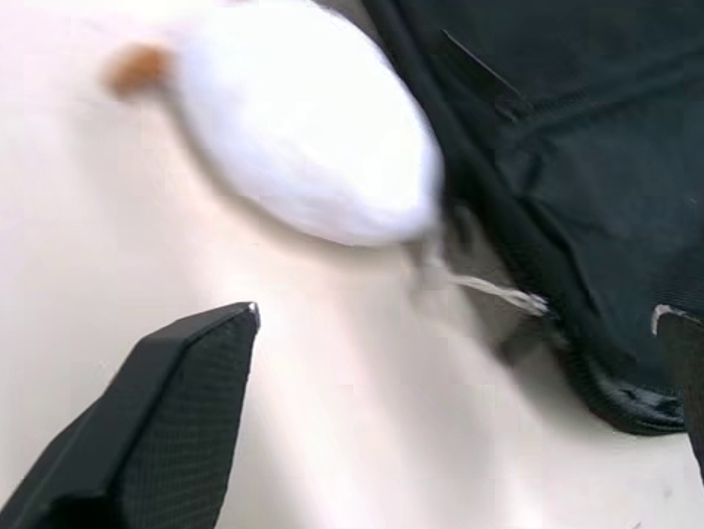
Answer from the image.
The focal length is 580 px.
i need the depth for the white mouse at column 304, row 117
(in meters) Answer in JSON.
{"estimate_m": 0.17}
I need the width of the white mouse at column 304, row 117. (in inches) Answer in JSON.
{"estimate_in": 2}
